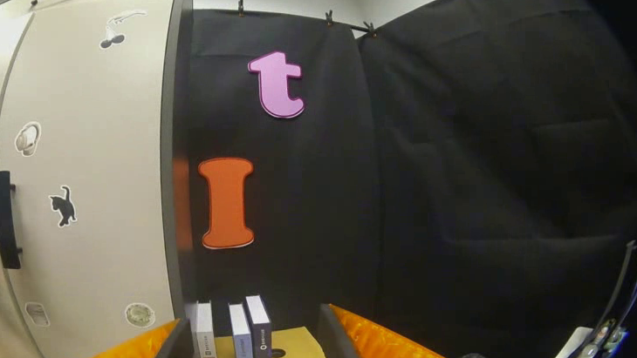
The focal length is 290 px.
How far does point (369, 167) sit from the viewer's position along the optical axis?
3.545ft

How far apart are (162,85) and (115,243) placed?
0.27 metres

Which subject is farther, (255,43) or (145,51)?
(255,43)

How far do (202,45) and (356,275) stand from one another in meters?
1.16

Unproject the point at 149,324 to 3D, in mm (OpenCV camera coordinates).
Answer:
(-237, 248, 303)

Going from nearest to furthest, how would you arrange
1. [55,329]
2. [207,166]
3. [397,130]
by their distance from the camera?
[55,329] < [207,166] < [397,130]

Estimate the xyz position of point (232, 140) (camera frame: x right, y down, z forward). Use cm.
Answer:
(-28.0, -14.8, 88.4)

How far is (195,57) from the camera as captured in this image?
2.830 feet

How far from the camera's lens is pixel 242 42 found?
0.94 m

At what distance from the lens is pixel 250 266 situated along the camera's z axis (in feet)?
2.87

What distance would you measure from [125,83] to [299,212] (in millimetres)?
739

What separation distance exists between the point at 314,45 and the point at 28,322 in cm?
132.2

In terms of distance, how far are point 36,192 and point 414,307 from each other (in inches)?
45.88

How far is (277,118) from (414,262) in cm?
77.2

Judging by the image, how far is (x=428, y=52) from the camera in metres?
0.91

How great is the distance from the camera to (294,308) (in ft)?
3.05

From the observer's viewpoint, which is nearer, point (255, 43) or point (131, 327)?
point (131, 327)

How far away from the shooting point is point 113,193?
0.30 meters

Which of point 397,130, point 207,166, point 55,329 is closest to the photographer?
point 55,329

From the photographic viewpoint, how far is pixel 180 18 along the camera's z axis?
14.47 inches

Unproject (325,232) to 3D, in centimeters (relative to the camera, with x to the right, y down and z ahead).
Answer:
(2.8, 21.4, 98.6)

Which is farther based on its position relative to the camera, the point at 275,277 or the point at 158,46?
the point at 275,277

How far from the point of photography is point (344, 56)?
1.09m
